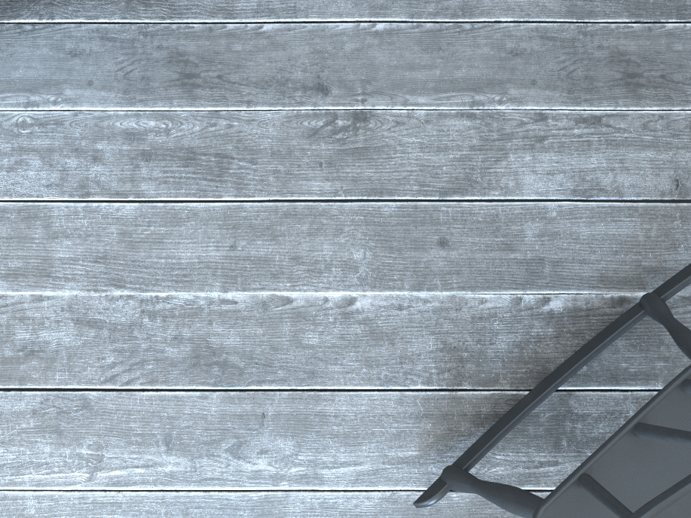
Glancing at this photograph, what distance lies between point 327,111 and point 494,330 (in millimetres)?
510

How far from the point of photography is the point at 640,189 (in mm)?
1237

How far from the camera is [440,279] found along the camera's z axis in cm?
123

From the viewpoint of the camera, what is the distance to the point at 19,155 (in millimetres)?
1227

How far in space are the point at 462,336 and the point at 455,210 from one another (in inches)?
9.1

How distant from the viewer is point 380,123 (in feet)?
4.05

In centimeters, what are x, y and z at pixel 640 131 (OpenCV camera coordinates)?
(56, -24, 124)

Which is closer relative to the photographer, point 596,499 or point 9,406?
point 596,499

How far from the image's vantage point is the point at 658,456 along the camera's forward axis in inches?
34.1

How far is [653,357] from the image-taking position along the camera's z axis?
1233 mm

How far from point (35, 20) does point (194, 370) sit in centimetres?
73

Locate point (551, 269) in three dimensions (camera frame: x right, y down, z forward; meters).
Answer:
(0.38, 0.02, 1.24)

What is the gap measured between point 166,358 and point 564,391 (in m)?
0.72

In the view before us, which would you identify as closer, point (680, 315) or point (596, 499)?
point (596, 499)

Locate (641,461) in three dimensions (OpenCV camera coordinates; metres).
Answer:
(0.37, 0.25, 0.86)

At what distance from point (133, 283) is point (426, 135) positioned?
0.61m

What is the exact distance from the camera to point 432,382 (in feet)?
4.03

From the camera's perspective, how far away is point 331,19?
4.06ft

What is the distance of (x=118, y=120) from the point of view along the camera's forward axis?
1.23m

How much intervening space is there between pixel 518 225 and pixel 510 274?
9 centimetres

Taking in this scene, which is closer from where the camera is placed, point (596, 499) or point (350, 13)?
point (596, 499)
